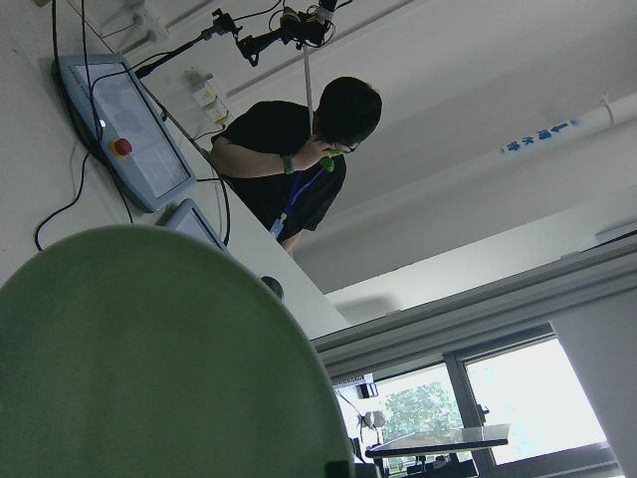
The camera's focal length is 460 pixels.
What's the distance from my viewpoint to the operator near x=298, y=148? 143.9 centimeters
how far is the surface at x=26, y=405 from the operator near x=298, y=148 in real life 130.3 centimeters
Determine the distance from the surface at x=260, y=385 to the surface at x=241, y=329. 2.5 centimeters
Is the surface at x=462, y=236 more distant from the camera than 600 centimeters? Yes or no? no
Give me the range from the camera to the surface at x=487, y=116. 258.0 centimeters
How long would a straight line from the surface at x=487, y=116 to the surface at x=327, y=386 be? 268.1 centimeters
